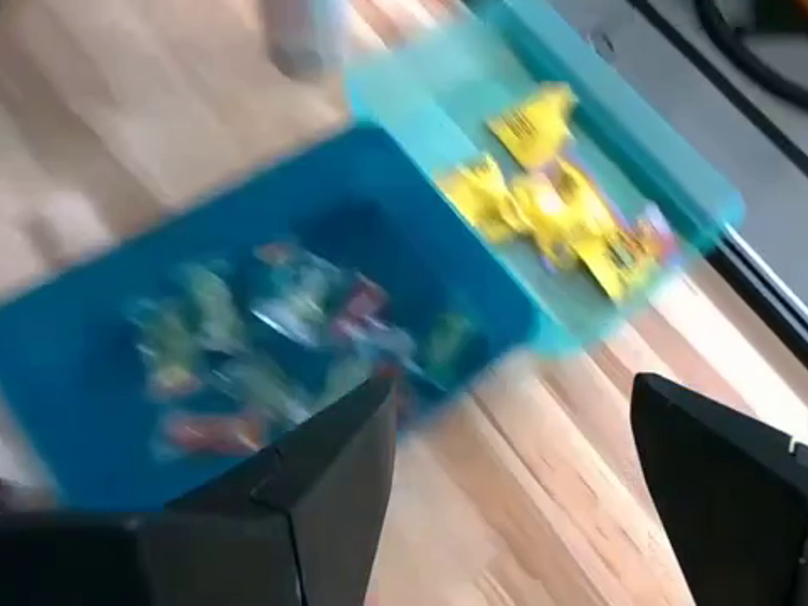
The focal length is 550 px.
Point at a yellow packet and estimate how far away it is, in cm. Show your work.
Pixel: (532, 132)
Opposite edges: (525, 101), (558, 152)
Span in pixels = √((558 − 525)² + (152 − 101)²) = 61 px
Actual span ≈ 5.0 cm
Depth = focal length × actual span ÷ span in pixels = 550 × 5.0 ÷ 61 = 45.1 cm
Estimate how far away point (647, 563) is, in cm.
35.5
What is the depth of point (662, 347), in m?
0.417
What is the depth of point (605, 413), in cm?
38.9
